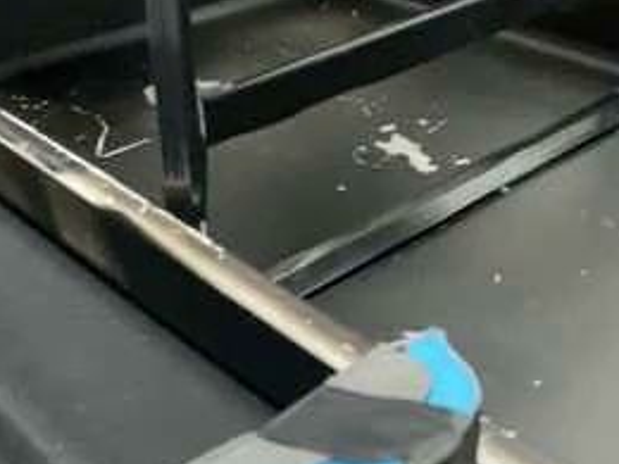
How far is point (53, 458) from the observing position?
24.3cm

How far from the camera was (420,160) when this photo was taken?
1.300 ft

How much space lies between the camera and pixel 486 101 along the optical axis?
0.441m

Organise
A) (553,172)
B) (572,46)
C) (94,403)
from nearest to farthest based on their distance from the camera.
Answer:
(94,403) < (553,172) < (572,46)

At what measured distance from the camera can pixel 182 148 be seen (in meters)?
0.267

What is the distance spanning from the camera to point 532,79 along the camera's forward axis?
0.460m

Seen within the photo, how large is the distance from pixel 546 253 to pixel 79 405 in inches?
6.09

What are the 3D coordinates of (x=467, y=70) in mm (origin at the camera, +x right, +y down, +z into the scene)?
(70, -71, 472)

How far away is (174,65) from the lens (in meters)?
0.256

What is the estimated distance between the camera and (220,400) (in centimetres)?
27.8

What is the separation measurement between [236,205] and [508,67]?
0.165 m

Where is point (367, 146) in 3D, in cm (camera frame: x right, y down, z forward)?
(2.2, -3.3, 40.9)

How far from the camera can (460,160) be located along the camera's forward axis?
0.396m

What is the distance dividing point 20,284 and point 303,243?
0.298 feet

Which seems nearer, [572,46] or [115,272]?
[115,272]

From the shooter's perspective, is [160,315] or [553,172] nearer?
[160,315]

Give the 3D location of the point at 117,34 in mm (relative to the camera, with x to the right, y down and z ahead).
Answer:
(-92, -94, 508)

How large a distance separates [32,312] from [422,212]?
0.428ft

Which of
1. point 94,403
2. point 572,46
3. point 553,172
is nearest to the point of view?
point 94,403

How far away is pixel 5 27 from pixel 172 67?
0.243 meters

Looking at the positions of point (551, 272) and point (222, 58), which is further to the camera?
point (222, 58)

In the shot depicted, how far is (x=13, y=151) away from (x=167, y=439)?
0.111 meters

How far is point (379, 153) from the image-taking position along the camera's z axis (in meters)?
0.403
